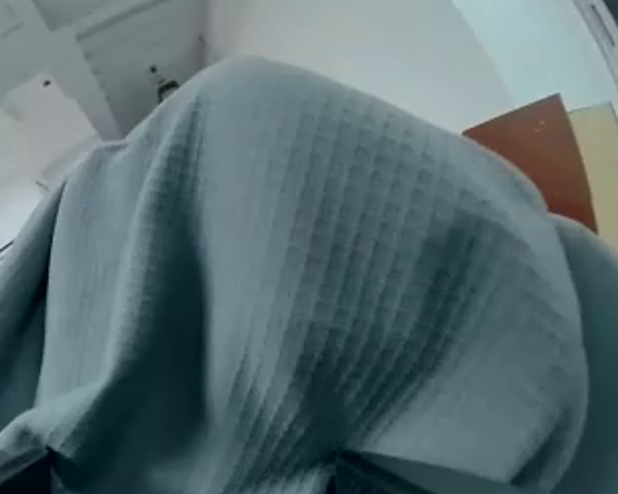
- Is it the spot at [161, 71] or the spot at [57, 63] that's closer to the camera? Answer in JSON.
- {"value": "spot at [57, 63]"}
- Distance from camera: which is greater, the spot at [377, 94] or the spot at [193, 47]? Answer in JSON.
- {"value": "spot at [193, 47]"}
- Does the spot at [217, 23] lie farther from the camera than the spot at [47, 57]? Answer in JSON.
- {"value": true}
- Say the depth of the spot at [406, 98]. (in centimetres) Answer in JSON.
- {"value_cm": 147}
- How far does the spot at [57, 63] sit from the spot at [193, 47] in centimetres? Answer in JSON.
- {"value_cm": 157}
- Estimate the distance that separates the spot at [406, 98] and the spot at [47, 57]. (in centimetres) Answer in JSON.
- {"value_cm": 206}
